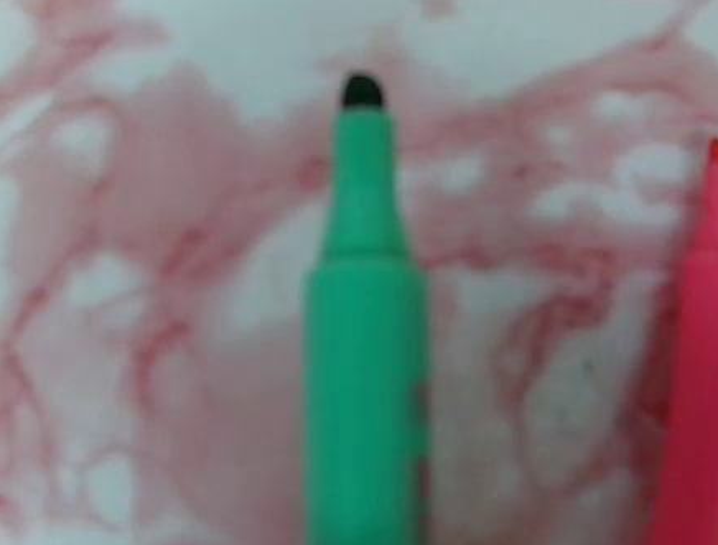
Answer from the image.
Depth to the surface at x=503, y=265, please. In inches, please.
5 in.

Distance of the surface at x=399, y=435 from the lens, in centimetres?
7 cm.

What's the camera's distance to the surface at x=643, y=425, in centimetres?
12 cm.

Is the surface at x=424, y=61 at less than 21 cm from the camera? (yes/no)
Yes.

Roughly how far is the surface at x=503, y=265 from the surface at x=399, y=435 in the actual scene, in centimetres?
6 cm.

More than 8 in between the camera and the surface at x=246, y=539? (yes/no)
No.

